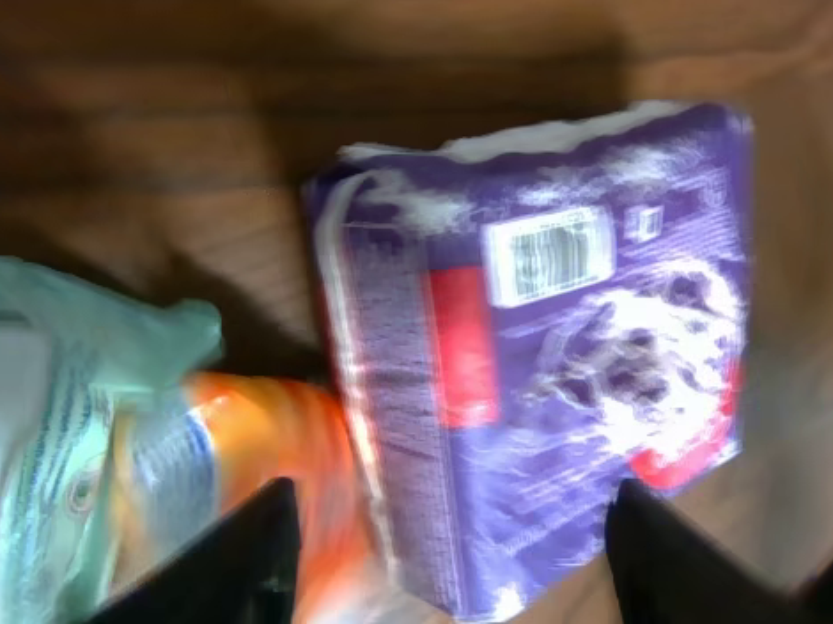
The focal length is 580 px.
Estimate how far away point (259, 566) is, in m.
0.08
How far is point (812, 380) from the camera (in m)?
0.36
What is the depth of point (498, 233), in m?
0.12
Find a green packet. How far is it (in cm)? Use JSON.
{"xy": [20, 348], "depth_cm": 10.0}
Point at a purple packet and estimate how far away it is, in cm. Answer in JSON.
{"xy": [532, 250], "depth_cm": 12.7}
